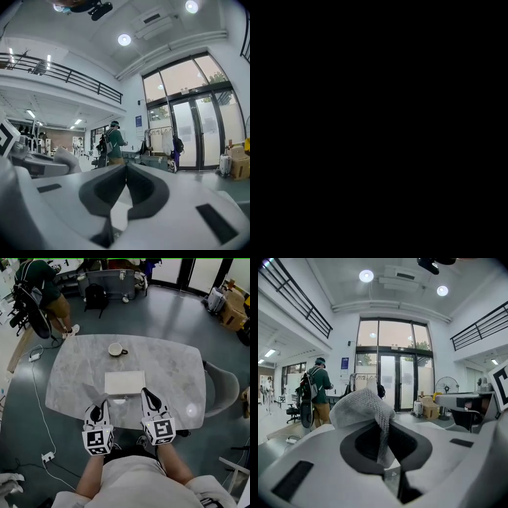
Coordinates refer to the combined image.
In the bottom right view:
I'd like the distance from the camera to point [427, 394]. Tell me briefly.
Maybe 3.10 m.

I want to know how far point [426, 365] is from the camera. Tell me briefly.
Around 3.19 m.

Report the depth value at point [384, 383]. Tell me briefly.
I'd say 3.02 m.

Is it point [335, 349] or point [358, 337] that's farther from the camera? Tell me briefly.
Point [358, 337] lies farther out.

